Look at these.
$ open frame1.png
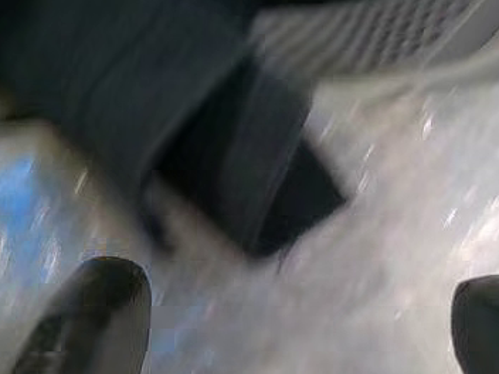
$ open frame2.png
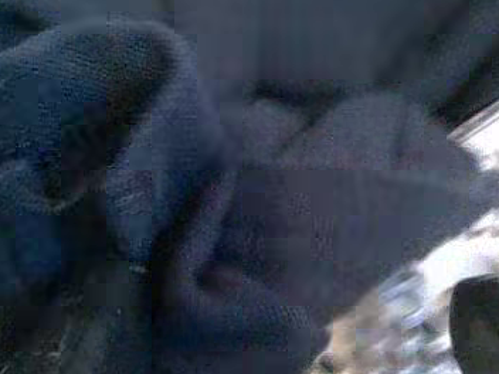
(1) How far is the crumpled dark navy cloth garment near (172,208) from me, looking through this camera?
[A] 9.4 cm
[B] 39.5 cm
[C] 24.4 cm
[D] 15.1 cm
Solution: A
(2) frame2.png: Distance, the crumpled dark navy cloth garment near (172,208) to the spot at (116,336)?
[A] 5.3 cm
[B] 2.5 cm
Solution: B
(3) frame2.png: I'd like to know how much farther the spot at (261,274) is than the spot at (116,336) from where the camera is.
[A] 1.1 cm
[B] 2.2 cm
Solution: B
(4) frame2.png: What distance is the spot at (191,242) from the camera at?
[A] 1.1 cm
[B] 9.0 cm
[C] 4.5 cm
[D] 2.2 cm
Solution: B
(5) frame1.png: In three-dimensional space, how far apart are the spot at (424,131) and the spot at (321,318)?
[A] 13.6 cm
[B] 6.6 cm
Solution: B
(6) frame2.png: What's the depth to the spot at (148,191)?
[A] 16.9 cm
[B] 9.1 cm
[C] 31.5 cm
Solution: B
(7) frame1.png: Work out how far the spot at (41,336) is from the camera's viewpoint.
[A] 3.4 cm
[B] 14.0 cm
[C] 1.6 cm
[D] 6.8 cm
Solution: D
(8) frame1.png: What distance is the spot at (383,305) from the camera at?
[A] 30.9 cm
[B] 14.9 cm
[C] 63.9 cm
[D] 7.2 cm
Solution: B
